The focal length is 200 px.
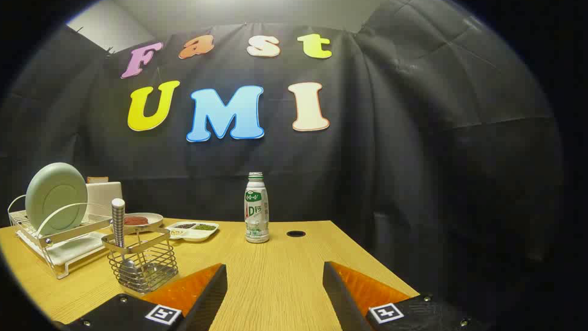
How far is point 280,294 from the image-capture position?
223 mm

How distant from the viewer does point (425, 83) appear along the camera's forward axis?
61.8 cm

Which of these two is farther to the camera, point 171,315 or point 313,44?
point 313,44

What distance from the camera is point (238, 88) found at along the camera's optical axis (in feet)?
2.903

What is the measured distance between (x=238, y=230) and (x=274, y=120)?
1.858ft

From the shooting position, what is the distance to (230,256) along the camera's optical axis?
354 millimetres

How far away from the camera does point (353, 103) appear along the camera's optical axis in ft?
2.997

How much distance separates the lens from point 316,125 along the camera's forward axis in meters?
0.887

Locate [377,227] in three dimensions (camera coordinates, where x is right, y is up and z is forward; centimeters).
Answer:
(36.8, -29.3, 76.3)

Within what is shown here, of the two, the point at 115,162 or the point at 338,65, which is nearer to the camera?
the point at 115,162

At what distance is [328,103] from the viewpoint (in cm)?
91.0

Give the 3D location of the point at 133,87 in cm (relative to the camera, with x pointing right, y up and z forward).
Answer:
(-93.3, 58.8, 80.4)

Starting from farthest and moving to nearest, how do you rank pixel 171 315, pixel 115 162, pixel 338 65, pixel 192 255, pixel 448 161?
pixel 338 65, pixel 115 162, pixel 448 161, pixel 192 255, pixel 171 315

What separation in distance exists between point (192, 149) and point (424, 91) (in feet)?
3.428

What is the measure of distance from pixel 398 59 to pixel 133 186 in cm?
147.8

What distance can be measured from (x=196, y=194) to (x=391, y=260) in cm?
90.1

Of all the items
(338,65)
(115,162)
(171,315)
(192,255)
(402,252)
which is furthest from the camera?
(338,65)

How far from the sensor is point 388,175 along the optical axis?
0.774m

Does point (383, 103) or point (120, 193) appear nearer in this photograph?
point (120, 193)

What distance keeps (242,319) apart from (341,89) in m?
1.045

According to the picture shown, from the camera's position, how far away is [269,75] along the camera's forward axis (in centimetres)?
91.7

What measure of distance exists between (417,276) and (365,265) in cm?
48.5

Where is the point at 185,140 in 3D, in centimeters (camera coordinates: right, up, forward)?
(-49.7, 14.9, 81.7)
